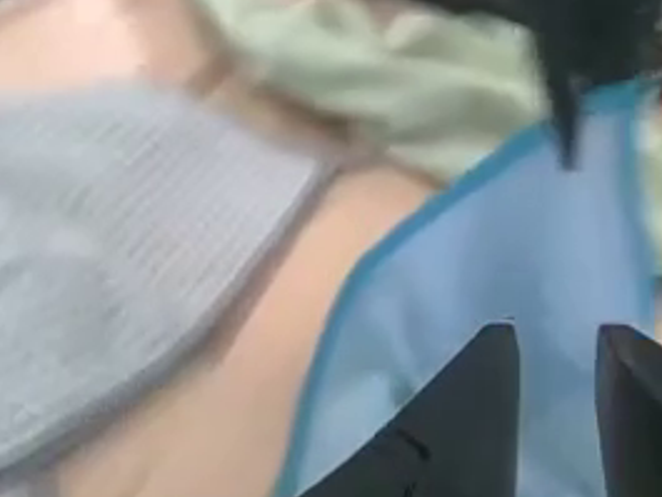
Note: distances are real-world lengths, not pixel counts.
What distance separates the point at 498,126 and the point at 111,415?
10.86 inches

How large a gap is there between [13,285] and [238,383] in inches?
3.56

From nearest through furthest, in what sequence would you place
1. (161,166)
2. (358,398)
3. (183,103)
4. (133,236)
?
1. (358,398)
2. (133,236)
3. (161,166)
4. (183,103)

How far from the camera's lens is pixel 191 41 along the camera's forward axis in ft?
1.73

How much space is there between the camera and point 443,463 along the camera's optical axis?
2.59 inches

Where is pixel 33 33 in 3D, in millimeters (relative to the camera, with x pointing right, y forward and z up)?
(-168, 498, 125)

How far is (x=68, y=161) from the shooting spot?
398 millimetres

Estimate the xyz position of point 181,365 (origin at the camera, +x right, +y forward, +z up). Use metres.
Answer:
(-0.058, 0.343, -0.047)

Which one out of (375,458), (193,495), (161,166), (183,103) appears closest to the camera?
(375,458)

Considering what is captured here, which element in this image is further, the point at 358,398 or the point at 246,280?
the point at 246,280

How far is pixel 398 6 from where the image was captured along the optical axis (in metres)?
0.64

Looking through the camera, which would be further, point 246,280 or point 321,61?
point 321,61

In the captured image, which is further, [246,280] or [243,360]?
[246,280]

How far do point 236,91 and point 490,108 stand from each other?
15.2 centimetres

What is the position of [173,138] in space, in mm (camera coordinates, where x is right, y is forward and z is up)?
(-77, 430, 56)

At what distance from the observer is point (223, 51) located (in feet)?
1.73

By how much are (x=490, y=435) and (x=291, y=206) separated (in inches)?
13.85

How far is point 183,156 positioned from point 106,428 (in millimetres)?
156

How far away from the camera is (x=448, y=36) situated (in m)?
0.55

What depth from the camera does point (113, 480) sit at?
0.30 meters

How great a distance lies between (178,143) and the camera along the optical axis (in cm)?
42.9

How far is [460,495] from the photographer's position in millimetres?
61

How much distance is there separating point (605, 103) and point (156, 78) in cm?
33.6
